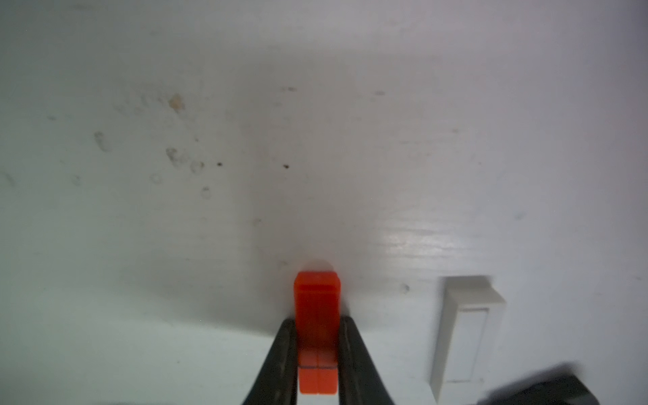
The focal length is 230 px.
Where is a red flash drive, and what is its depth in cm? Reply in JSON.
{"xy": [316, 284], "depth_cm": 7.5}
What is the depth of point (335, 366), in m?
0.086
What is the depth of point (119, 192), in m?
0.070
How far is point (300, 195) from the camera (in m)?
0.069
